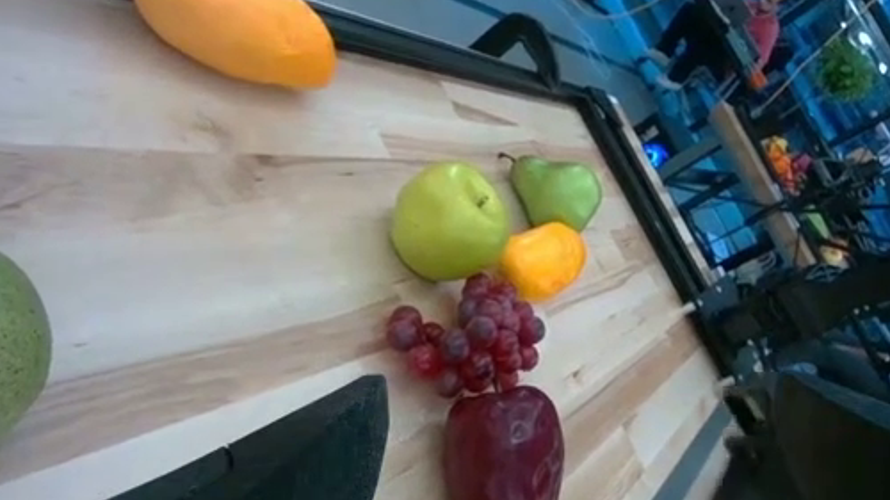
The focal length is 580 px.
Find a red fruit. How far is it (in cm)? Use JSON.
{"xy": [422, 358], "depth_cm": 32.9}
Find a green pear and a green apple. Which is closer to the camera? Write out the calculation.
Green pear: pixel (556, 185), depth ≈ 51.1 cm
Green apple: pixel (449, 216), depth ≈ 35.8 cm
Comparison: 35.8 < 51.1
Closer to the camera: green apple
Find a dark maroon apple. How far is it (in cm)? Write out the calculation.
Pixel: (501, 429)
Edges: (445, 466), (561, 466)
Apparent size = 561 − 445 = 116 px
Real size ≈ 6.3 cm
Distance = focal length × real size / apparent size = 580 × 6.3 / 116 = 31.5 cm
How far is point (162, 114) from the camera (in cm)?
29.2
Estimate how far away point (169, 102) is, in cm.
29.9
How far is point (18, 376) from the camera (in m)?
0.160
